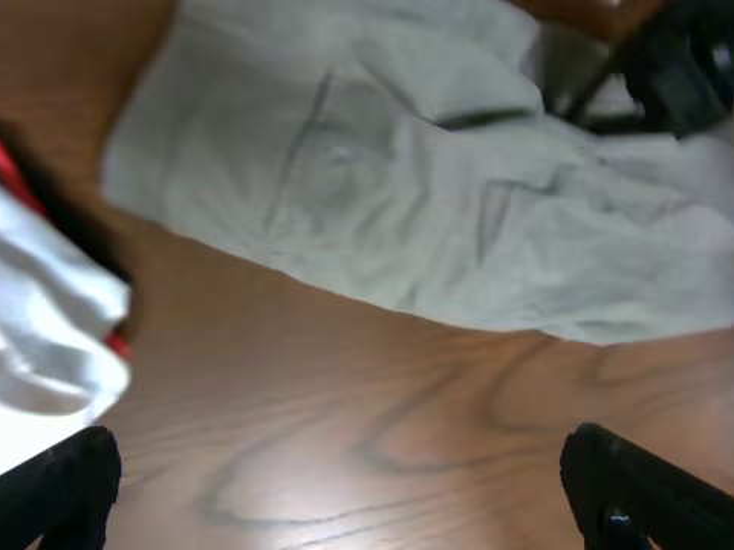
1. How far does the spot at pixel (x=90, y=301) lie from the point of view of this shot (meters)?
0.252 meters from the camera.
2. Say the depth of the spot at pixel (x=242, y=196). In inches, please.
Maybe 12.1 inches.
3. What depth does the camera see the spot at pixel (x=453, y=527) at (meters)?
It's roughly 0.370 meters from the lens.
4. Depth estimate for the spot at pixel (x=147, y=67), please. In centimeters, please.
It's about 32.9 centimeters away.
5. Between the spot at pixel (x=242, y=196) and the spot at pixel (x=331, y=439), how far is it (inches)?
About 7.0 inches, straight-line.
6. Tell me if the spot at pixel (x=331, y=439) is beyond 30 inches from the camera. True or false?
false
